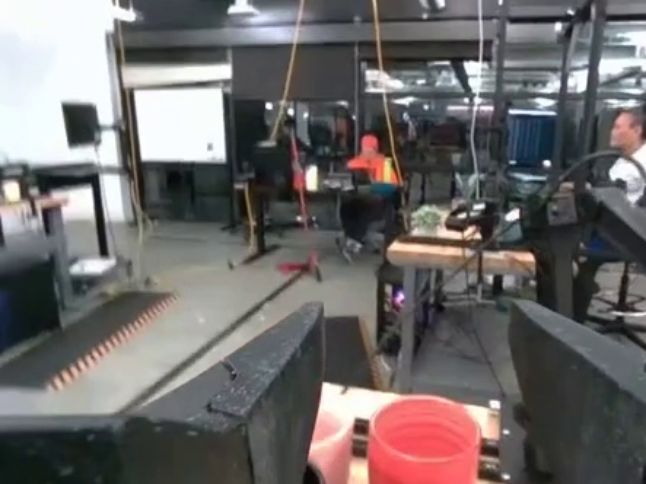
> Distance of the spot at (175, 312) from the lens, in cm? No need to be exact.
394 centimetres
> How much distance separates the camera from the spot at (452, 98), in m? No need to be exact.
5.16 metres
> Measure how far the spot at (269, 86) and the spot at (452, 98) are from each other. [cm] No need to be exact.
210 centimetres
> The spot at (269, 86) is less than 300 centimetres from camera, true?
no
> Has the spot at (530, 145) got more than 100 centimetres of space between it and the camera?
yes
